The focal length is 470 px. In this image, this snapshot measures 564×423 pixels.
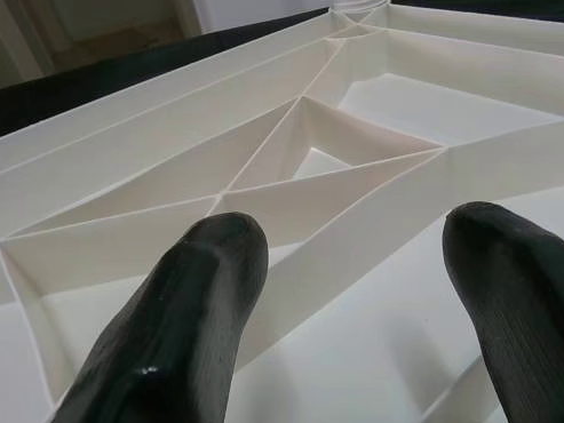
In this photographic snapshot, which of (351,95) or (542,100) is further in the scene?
(351,95)

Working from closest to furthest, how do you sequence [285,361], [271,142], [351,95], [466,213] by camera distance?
[466,213], [285,361], [271,142], [351,95]

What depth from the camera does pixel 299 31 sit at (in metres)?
0.334

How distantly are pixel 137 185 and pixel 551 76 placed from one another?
0.208m

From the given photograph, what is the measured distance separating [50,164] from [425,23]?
0.830 feet

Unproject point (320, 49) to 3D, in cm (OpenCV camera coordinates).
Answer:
(2.8, -11.5, 33.2)

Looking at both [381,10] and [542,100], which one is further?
[381,10]

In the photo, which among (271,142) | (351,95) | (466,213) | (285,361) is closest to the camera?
(466,213)

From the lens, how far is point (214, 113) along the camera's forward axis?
0.943 feet

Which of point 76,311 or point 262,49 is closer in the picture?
point 76,311

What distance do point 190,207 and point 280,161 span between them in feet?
0.230

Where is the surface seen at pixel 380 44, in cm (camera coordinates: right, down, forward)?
(6.8, -11.6, 31.9)

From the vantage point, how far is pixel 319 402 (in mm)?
141

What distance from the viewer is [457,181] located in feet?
0.591

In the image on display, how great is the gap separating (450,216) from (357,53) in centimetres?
24.8

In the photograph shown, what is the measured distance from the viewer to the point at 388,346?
151 millimetres

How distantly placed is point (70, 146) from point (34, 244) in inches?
2.97

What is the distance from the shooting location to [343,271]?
0.168 meters

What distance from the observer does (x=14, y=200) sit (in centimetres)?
23.7

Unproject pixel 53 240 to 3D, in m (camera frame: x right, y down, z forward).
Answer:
(-0.087, 0.011, 0.188)

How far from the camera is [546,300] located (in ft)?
0.218

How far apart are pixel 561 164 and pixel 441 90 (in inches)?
5.02

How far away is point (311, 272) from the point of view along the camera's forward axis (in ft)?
0.527
